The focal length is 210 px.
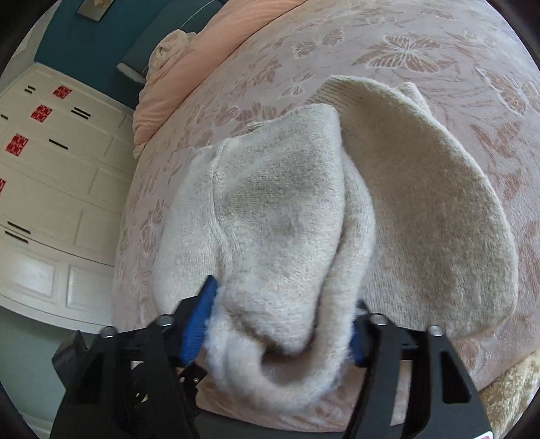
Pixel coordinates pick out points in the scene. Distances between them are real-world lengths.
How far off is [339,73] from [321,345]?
31.4cm

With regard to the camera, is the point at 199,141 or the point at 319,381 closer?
the point at 319,381

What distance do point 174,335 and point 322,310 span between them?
0.224 ft

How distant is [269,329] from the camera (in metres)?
0.094

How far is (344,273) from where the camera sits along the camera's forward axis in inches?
3.97

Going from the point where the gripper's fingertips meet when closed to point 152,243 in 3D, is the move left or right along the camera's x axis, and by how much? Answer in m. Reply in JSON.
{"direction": "left", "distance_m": 0.264}

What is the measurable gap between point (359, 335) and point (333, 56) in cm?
37.3

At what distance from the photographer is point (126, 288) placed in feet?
1.510

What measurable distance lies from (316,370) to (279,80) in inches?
15.82

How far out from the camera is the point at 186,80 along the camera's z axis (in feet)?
2.254

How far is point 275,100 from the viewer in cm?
29.0

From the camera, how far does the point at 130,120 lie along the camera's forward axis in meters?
1.567

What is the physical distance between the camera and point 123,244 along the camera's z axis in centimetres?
58.8

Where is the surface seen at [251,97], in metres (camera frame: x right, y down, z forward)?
(-0.038, -0.249, 0.345)

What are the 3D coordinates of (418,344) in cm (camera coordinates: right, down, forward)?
(5.8, 4.6, 5.7)

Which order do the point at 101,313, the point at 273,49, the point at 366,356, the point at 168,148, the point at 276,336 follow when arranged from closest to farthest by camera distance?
the point at 366,356 → the point at 276,336 → the point at 273,49 → the point at 168,148 → the point at 101,313

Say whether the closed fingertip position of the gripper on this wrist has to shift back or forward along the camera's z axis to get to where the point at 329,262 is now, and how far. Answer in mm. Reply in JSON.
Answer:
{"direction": "back", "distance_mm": 22}

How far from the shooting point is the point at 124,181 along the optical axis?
1.362 metres

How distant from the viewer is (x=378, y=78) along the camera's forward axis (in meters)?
0.182

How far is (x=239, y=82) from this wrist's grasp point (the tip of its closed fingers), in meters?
0.498

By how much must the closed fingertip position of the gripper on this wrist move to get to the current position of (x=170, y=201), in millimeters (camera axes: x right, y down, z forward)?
(-222, -93, 289)

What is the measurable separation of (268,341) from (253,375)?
0.067 ft

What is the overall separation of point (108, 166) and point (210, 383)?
176.6 cm

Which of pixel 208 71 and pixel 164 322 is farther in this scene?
pixel 208 71

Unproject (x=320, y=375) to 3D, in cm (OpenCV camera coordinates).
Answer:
(2.2, 6.8, 7.6)

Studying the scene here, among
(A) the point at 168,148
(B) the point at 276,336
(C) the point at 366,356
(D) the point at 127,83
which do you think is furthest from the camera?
(D) the point at 127,83
